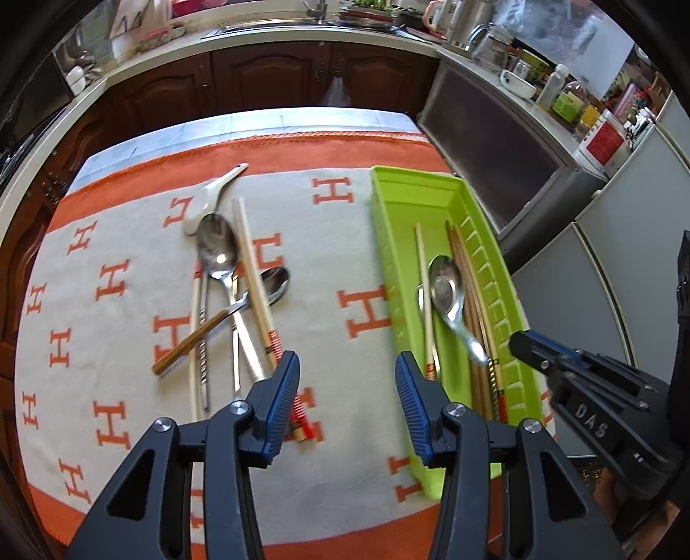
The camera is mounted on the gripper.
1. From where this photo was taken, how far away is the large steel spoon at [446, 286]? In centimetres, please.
24.2cm, roughly.
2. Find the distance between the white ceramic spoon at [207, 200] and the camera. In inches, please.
The camera is 9.4in from the white ceramic spoon at [207, 200].
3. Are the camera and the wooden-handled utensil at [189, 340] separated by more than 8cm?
yes
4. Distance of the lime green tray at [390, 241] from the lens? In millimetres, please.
That's 210mm.
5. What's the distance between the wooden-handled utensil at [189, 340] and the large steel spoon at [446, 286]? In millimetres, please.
Straight line: 234mm.
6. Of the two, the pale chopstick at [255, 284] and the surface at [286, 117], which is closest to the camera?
The pale chopstick at [255, 284].
